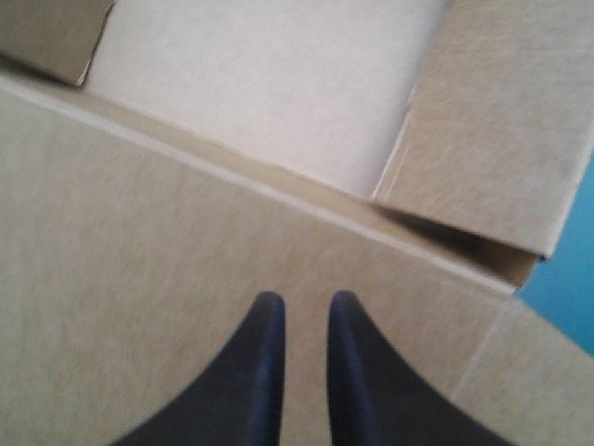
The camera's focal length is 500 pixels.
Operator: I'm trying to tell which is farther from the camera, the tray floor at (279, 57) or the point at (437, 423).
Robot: the tray floor at (279, 57)
